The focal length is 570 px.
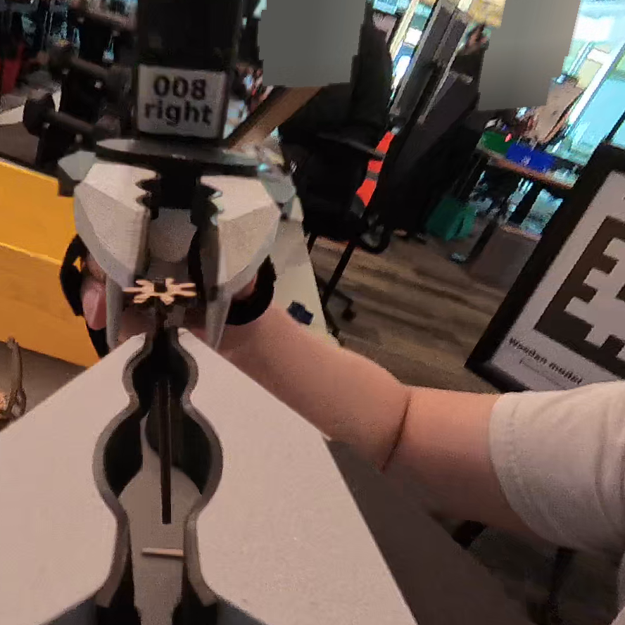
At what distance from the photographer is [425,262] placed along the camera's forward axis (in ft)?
14.679

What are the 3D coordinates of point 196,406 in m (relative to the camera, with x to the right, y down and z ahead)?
(-0.022, 0.017, 0.100)

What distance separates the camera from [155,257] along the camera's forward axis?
233 millimetres

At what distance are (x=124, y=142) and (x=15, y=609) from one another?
0.236 m

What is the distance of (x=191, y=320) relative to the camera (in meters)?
0.222

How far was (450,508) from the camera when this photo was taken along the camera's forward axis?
1.458 feet

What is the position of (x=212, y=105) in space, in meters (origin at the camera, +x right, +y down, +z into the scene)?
(-0.050, -0.094, 0.273)

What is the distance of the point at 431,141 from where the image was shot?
226.7cm

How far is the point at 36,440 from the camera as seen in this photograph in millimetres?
85

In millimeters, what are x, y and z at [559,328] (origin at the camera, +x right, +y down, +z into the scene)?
(285, 29, 807)

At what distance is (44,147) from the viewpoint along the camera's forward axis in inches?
40.62

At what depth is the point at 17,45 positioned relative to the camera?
13.935 ft

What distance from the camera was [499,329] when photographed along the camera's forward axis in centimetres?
85.5
